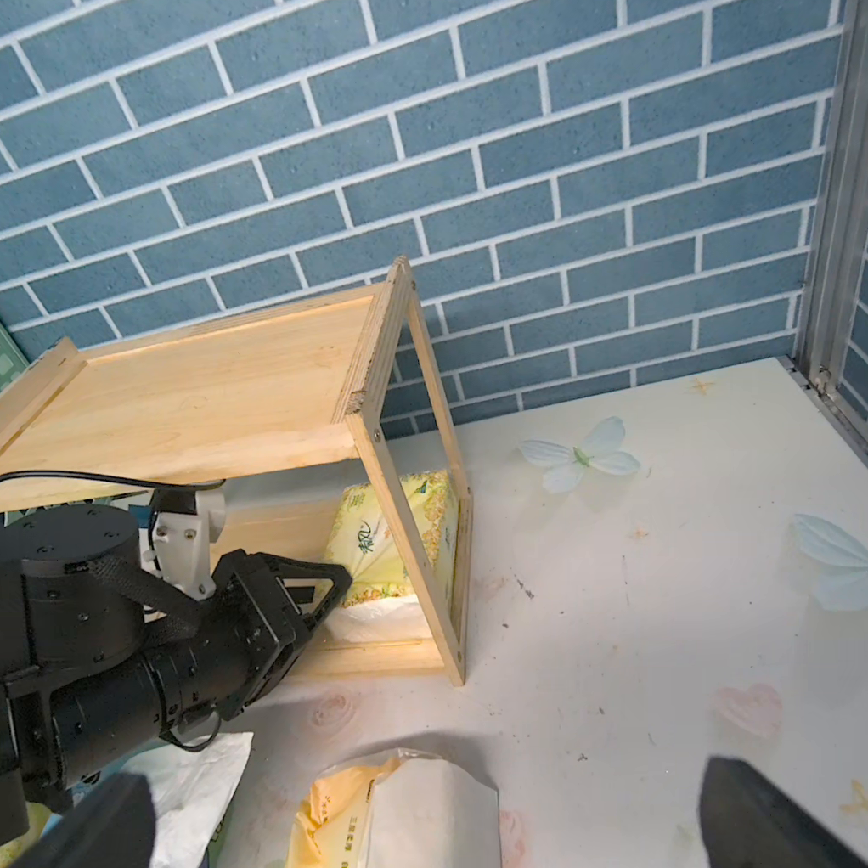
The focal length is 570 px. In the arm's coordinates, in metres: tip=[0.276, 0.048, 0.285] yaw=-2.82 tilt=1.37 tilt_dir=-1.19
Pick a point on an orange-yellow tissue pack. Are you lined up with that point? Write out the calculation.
Orange-yellow tissue pack: pixel (400, 851)
Where the gripper would land, going straight down: below the image
Gap right in the image ≈ -0.072 m
Gap up in the image ≈ 0.077 m
Image right, in the arm's axes = (cos(yaw), sin(yaw)) = (cos(-2.82), sin(-2.82)) = (-0.949, -0.316)
Image up, in the arm's axes = (-sin(yaw), cos(yaw)) = (0.316, -0.949)
Move = gap right * image right + gap up * image up = -0.072 * (-0.949, -0.316) + 0.077 * (0.316, -0.949) = (0.093, -0.050) m
Goal = tip + move = (0.276, 0.048) + (0.093, -0.050) = (0.369, -0.002) m
Distance to move = sqrt(0.093^2 + (-0.050)^2) = 0.106 m
Lined up (within 0.02 m)? 0.106 >= 0.02, so no
